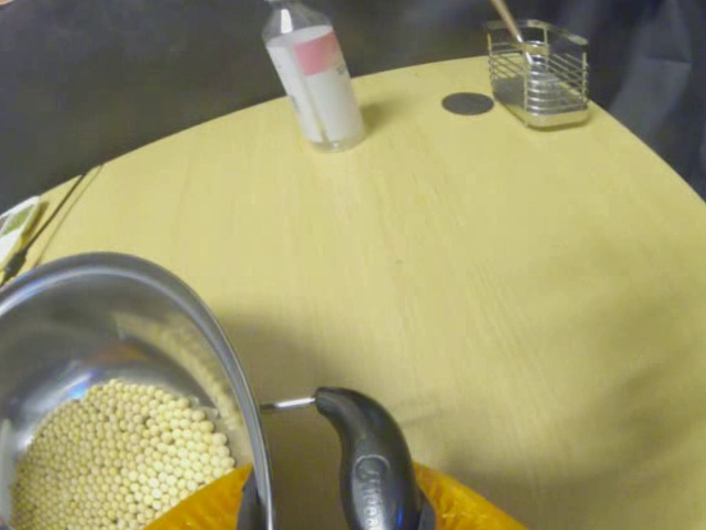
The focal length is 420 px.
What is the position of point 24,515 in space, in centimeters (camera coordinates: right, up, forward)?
(-21.6, -18.4, 15.4)

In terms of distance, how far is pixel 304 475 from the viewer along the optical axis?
190 millimetres

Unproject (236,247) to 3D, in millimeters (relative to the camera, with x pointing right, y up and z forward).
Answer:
(-96, 18, 330)

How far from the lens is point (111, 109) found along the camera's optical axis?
1.521ft

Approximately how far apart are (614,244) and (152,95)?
557 millimetres

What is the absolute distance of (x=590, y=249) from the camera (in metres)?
0.25

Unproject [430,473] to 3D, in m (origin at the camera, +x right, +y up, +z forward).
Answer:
(0.027, -0.078, 0.119)

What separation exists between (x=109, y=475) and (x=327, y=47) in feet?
1.27

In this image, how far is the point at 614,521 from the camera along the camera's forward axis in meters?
0.14

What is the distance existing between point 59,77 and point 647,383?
70.5cm

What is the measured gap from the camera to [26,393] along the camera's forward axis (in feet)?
0.67

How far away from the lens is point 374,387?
0.22 m

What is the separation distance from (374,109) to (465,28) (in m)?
0.20

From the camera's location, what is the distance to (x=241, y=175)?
400 mm

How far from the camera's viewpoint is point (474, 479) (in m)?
0.18

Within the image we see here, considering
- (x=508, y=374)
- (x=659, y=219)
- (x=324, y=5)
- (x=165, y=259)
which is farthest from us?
(x=324, y=5)

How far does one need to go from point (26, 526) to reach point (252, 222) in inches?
13.01

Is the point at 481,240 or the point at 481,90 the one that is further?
the point at 481,90

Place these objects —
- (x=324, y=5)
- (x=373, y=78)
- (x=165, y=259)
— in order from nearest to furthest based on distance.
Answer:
(x=165, y=259), (x=324, y=5), (x=373, y=78)

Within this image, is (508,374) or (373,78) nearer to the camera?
(508,374)

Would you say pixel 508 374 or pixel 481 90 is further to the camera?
pixel 481 90

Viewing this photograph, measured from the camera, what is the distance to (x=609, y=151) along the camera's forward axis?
0.31 metres

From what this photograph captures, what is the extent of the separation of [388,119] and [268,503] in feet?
1.33
